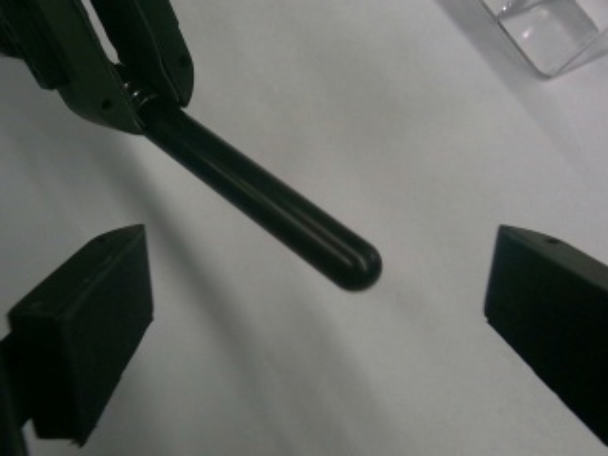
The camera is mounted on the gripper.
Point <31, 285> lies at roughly 14.7 cm from the camera.
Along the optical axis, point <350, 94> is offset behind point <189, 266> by 4.0 cm.
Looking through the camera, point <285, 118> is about 18.9 cm away.
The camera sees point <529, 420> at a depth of 16.6 cm.
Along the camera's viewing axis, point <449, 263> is 18.1 cm out.
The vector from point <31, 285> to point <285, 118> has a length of 12.5 cm.
